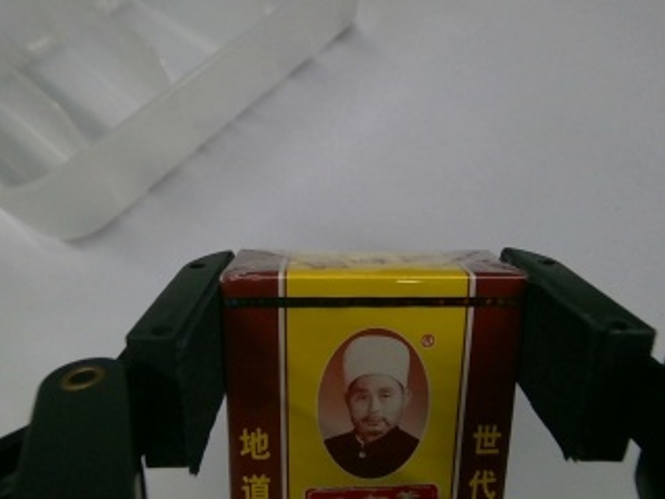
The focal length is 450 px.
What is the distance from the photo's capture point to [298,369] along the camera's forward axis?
0.252ft

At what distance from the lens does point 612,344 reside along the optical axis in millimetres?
61

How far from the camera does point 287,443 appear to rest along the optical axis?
3.12 inches

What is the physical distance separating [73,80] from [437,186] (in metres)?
0.21

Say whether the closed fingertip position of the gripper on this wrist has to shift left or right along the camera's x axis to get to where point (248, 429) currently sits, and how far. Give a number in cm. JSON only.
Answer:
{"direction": "left", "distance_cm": 2.3}

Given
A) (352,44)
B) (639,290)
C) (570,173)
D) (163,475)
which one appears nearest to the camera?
(163,475)

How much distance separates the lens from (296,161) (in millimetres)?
226

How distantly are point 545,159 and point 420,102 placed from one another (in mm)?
71

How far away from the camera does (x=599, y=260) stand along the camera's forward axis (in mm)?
205

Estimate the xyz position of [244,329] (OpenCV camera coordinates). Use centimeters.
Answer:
(-1.5, 1.3, 7.6)

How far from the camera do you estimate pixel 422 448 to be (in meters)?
0.08

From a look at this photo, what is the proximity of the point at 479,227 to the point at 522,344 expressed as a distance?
140 mm

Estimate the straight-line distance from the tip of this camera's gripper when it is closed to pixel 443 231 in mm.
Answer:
107

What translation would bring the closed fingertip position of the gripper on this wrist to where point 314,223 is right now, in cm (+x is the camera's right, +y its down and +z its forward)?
(-1.6, -1.9, 9.8)

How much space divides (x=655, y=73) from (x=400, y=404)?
0.28 metres

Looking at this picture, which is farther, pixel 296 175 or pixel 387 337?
pixel 296 175

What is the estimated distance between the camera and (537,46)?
26.9cm

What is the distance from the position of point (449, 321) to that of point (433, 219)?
5.57 inches

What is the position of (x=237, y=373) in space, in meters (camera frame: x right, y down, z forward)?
(-0.016, 0.021, 0.077)

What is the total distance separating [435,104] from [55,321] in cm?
21.2

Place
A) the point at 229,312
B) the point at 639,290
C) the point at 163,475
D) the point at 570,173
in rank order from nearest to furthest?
the point at 229,312 → the point at 163,475 → the point at 639,290 → the point at 570,173

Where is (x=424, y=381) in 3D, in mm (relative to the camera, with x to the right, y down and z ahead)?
(16, 23, 77)

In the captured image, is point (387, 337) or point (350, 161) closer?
point (387, 337)

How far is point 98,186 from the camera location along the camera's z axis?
18.2cm

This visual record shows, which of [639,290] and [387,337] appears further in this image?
[639,290]

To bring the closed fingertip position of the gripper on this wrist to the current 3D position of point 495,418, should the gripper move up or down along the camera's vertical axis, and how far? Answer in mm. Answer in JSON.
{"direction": "down", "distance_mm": 23}

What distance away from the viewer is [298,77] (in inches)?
9.95
